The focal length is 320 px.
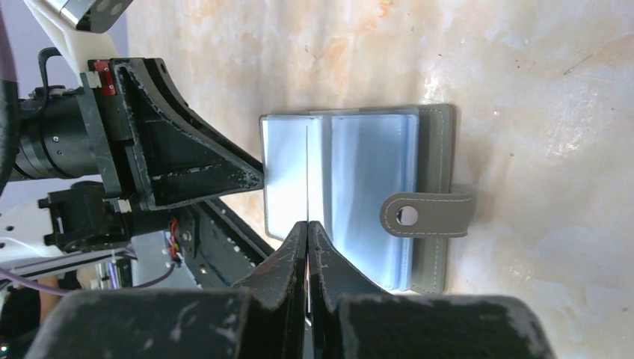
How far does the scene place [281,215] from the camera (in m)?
0.249

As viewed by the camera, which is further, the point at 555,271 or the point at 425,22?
the point at 425,22

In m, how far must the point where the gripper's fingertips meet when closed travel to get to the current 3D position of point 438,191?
0.068

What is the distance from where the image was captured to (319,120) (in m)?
0.210

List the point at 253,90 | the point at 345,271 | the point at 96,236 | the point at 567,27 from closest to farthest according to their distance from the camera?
1. the point at 345,271
2. the point at 567,27
3. the point at 253,90
4. the point at 96,236

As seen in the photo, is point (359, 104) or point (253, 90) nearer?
point (359, 104)

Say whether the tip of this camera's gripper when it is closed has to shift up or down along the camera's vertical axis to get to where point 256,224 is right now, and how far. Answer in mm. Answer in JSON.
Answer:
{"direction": "down", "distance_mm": 22}

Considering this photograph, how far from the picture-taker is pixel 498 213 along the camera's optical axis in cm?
14.9

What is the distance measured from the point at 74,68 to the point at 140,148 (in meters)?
0.059

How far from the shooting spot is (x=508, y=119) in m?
0.141

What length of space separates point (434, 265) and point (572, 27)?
0.121 metres

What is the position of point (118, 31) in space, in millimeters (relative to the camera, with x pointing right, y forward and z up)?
(-381, 613, 289)

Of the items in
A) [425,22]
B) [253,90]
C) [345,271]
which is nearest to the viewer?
[345,271]

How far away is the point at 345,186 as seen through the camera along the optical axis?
20.4cm

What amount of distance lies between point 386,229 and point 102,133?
0.589 feet

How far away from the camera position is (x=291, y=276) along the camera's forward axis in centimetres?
8.3

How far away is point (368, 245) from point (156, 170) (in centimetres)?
15.2

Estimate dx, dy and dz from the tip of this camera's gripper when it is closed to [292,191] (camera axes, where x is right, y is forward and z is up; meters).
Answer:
(-0.014, 0.087, 0.014)

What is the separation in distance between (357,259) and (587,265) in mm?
112

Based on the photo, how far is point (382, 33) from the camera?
0.183 metres

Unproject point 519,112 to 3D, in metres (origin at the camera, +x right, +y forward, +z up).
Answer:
(0.087, 0.137, 0.030)

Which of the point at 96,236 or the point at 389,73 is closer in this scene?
the point at 389,73

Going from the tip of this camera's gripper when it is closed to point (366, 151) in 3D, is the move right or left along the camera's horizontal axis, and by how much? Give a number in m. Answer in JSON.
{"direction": "right", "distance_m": 0.032}

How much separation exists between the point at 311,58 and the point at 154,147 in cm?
12.5

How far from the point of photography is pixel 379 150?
6.96 inches

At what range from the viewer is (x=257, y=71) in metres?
0.283

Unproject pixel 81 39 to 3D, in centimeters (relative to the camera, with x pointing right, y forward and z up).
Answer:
(-14.5, 19.6, 8.7)
